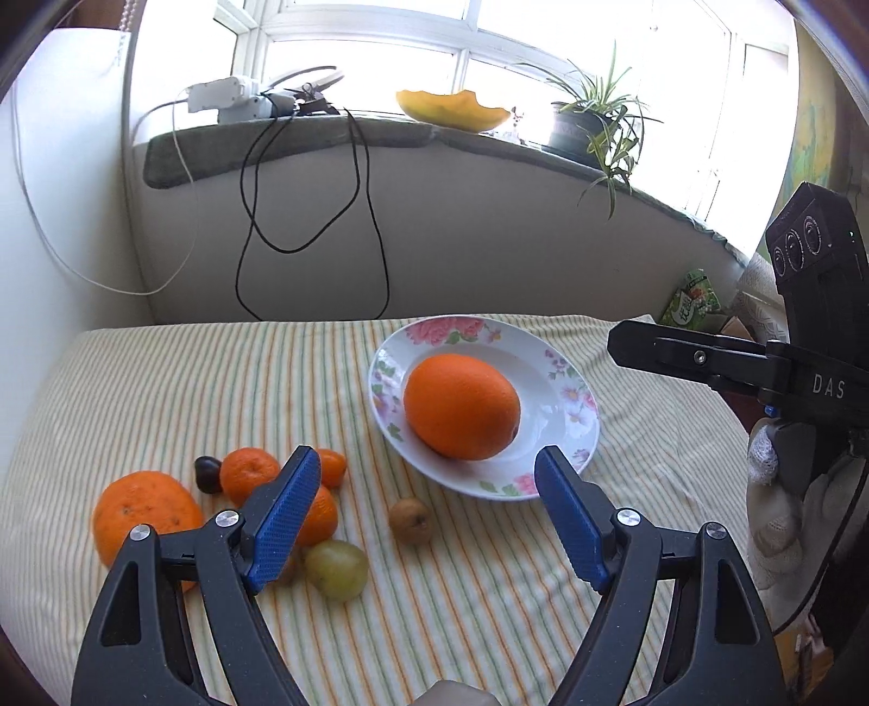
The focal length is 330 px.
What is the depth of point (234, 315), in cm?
48.3
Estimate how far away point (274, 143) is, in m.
0.33
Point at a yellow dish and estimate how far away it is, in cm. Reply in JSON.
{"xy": [454, 109], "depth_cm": 36.6}
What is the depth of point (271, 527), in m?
0.07
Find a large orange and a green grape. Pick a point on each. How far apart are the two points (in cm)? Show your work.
Large orange: at (462, 406), depth ≈ 18.6 cm
Green grape: at (337, 569), depth ≈ 13.5 cm
Offset across the image ≈ 9.9 cm
Depth offset = 18.6 - 13.5 = 5.1 cm
Distance = √(offset across the image² + depth offset²) = √(9.9² + 5.1²) = 11.1 cm
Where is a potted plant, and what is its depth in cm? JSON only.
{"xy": [592, 125], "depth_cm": 39.1}
